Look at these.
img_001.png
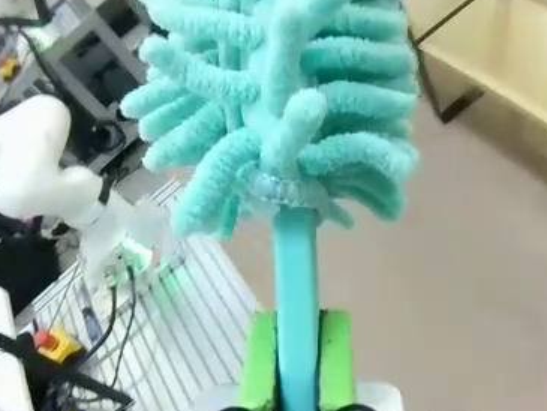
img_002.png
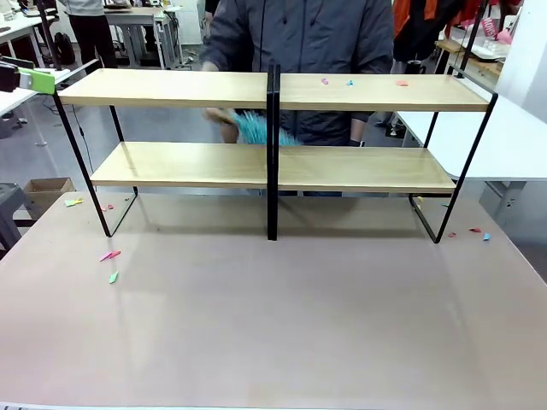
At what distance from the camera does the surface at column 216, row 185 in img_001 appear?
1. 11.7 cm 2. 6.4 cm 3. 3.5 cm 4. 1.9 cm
1

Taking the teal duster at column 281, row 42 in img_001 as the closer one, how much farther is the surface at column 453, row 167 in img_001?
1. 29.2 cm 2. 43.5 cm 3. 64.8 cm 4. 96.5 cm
3

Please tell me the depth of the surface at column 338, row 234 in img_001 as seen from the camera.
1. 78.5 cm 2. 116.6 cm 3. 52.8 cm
1

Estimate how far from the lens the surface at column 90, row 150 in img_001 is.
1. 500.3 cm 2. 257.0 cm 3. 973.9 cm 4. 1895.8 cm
2

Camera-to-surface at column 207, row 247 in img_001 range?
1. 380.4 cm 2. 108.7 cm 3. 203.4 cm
2

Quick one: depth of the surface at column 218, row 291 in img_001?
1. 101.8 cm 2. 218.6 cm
1

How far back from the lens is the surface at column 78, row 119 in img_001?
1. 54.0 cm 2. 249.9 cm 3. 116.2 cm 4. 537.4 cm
2

